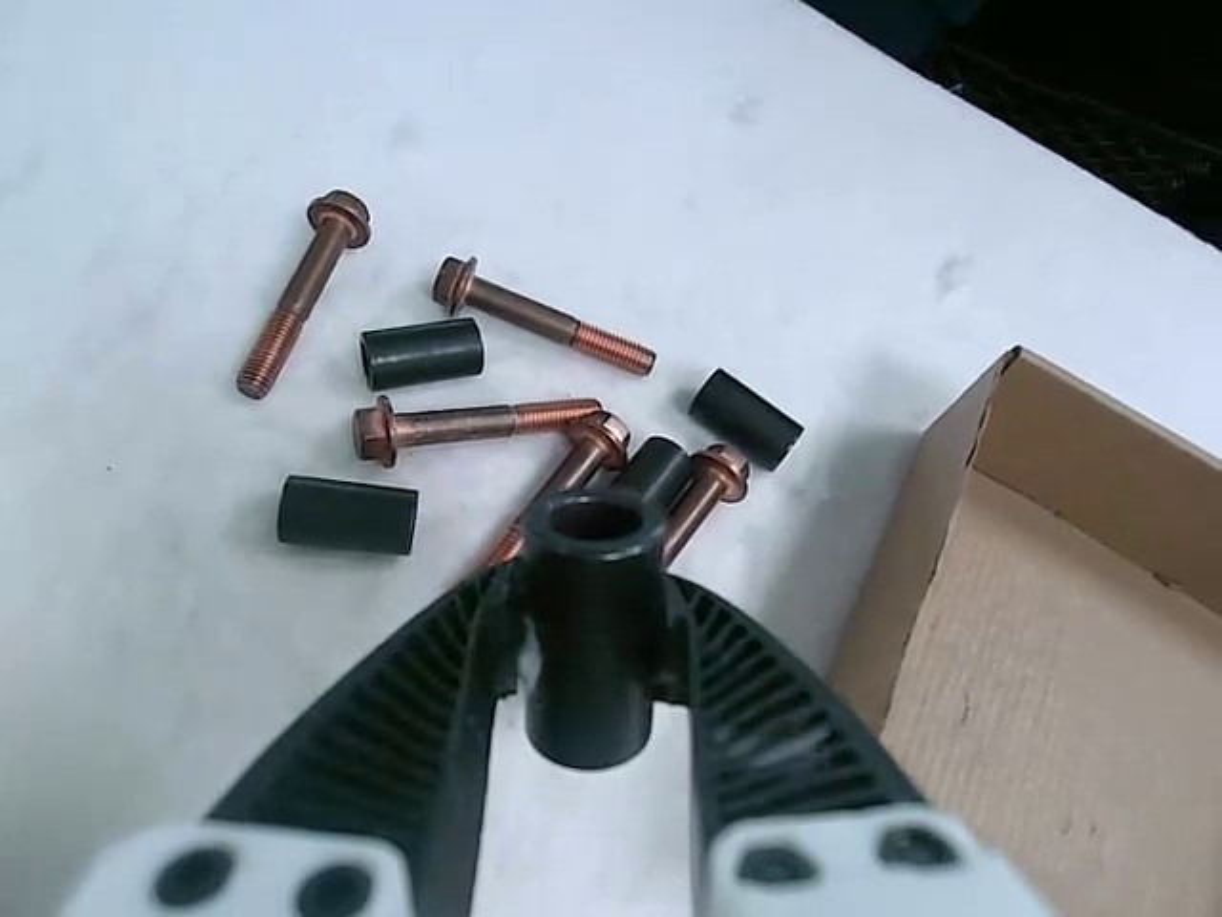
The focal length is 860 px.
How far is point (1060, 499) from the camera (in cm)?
29.0
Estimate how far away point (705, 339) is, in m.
0.306
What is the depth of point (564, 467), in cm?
25.1
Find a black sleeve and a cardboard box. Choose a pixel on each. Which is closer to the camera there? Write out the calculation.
Black sleeve: at (594, 619), depth ≈ 11.9 cm
Cardboard box: at (1070, 612), depth ≈ 28.2 cm
Depths: 11.9 < 28.2
Answer: black sleeve
